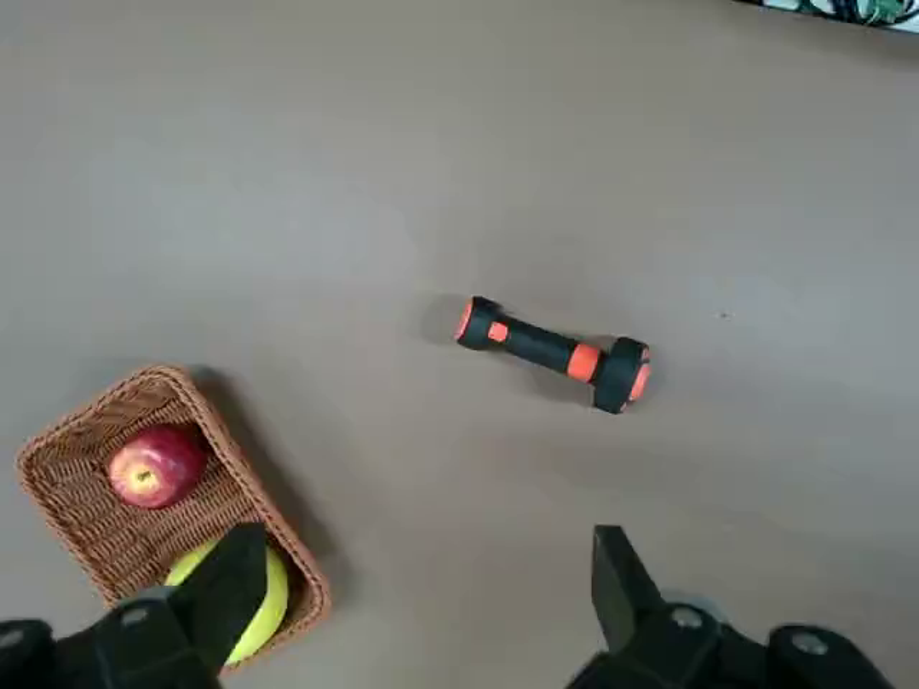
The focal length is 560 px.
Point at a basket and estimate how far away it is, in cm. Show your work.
Position in the image: (125, 546)
Edge pixels: (94, 585), (255, 477)
Apparent size = sqrt((255 - 94)**2 + (585 - 477)**2) = 194 px
Physical size ~ 19.0 cm
Depth = focal length * physical size / apparent size = 560 * 19.0 / 194 = 54.8 cm
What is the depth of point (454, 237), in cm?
55.1
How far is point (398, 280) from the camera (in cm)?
55.6
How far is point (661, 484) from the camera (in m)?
0.570
